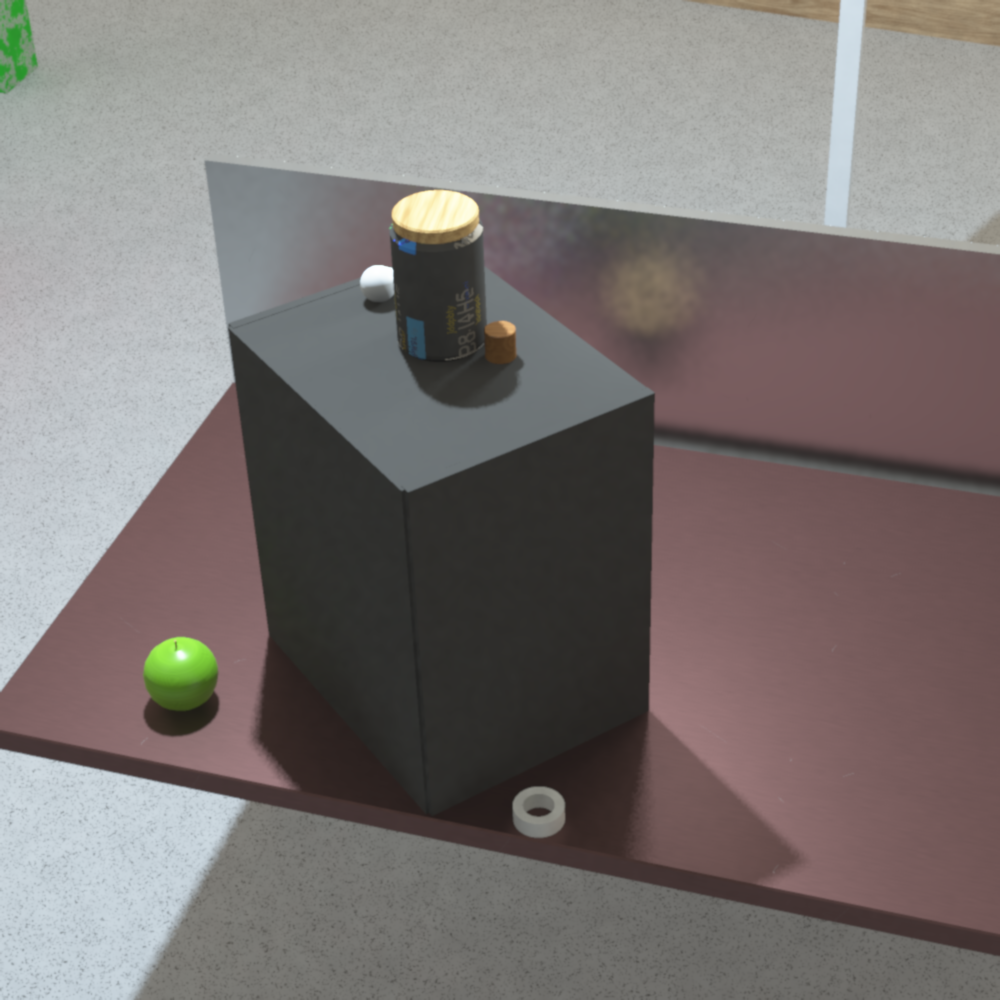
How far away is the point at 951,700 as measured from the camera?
2.105 meters

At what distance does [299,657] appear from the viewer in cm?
216.3

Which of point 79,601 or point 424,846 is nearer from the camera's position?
point 79,601

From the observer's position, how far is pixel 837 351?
2371 millimetres

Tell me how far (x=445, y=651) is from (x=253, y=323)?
39.2 cm

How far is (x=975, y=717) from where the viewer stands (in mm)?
2083

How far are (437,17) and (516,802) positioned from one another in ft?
12.695

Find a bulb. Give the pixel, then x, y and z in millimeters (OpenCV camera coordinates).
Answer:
(377, 283), at (-123, -218, 1991)

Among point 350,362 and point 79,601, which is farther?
point 79,601

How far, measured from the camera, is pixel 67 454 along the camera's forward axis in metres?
3.834

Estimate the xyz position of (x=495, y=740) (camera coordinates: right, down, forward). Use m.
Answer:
(-0.005, 0.242, 1.989)

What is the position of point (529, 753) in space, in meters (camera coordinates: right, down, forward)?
(0.030, 0.260, 2.030)

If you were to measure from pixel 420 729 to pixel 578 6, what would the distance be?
3933 millimetres

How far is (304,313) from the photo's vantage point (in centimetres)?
200.3

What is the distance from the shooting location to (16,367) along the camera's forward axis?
409.3cm

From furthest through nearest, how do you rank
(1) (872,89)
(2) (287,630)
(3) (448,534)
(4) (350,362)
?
(1) (872,89) > (2) (287,630) > (4) (350,362) > (3) (448,534)

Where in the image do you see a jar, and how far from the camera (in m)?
[438, 275], 1.858 m

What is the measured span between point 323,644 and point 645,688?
342 mm

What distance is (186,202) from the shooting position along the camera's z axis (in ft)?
15.262
